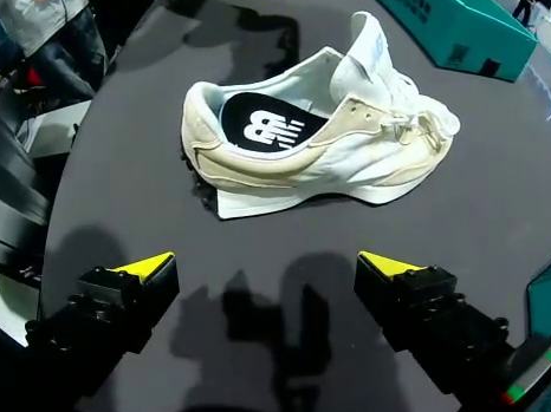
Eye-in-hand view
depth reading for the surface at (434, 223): 23.3 cm
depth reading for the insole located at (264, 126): 19.3 cm
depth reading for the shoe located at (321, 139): 16.2 cm
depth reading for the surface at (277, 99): 20.1 cm
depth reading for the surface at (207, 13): 40.6 cm
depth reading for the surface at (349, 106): 14.9 cm
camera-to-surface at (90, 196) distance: 24.5 cm
